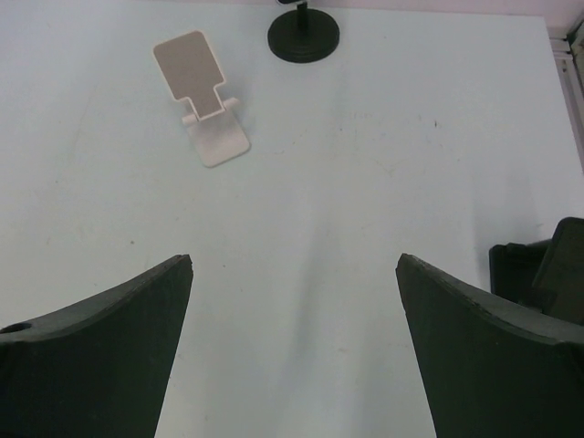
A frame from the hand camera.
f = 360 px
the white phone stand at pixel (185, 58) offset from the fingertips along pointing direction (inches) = 12.3
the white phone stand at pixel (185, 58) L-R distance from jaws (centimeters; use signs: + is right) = -12.3
